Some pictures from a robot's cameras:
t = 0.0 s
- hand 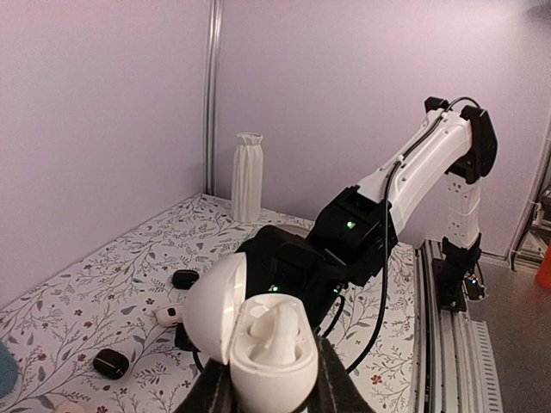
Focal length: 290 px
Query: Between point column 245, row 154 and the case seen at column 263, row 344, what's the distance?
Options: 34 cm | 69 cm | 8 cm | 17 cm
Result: 69 cm
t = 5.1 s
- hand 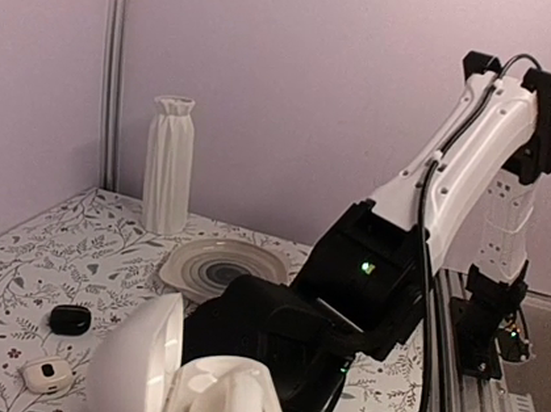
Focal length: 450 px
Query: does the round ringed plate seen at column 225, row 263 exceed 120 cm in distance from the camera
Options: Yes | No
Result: No
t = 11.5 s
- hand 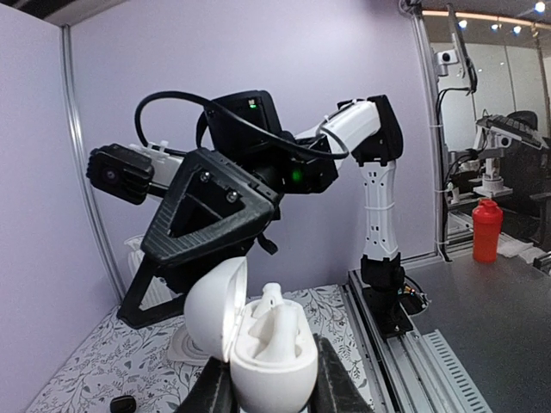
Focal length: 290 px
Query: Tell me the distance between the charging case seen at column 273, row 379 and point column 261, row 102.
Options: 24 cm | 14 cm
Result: 24 cm
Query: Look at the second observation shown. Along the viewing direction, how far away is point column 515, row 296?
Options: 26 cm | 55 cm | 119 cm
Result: 55 cm
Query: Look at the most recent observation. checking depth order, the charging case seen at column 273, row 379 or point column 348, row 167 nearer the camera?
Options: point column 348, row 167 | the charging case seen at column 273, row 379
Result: the charging case seen at column 273, row 379
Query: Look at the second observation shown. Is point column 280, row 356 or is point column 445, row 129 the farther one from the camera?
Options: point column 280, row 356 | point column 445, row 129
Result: point column 445, row 129
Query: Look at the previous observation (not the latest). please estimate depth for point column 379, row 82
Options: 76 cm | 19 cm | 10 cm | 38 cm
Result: 76 cm
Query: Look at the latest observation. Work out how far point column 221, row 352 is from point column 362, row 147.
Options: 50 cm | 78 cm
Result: 50 cm
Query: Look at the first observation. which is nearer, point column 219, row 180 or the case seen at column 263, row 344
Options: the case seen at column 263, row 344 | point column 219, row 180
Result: the case seen at column 263, row 344
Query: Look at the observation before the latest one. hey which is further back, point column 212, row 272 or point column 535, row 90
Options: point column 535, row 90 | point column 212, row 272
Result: point column 212, row 272
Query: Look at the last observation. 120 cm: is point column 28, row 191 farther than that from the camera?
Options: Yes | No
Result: No
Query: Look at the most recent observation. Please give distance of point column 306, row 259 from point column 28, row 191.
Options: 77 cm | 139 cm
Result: 77 cm
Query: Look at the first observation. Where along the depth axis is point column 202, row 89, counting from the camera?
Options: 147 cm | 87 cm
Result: 87 cm
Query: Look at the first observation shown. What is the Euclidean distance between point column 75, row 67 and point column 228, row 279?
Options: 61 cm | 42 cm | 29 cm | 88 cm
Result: 61 cm
